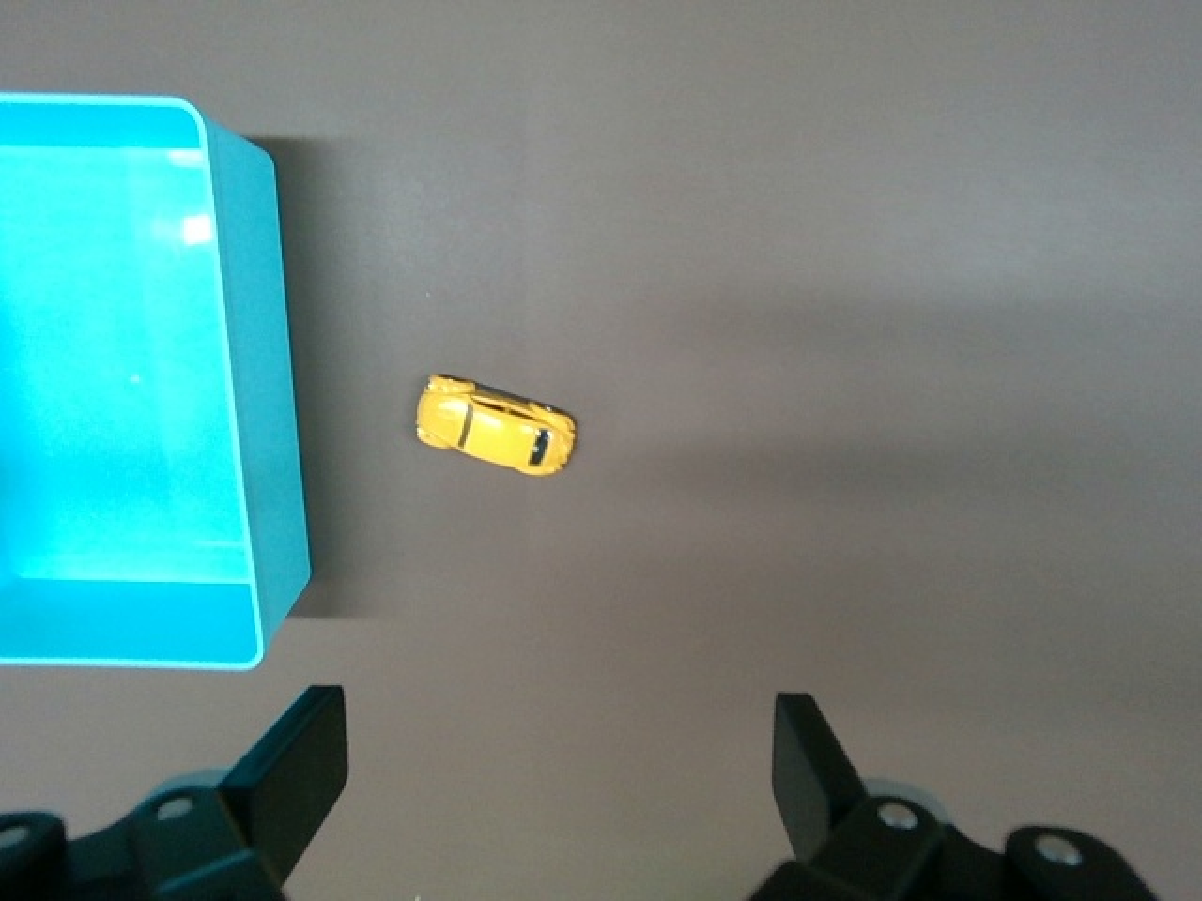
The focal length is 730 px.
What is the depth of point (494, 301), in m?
0.483
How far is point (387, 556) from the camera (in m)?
0.529
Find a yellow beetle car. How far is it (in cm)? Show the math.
Location: (498, 427)
Opposite edges: (420, 404), (571, 448)
Apparent size = √((571 - 420)² + (448 - 404)²) = 157 px
Actual size ≈ 10.4 cm
Depth = focal length · actual size / apparent size = 730 · 10.4 / 157 = 48.4 cm
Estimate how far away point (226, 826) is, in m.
0.100
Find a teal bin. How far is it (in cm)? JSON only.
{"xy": [156, 545], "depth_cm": 52.6}
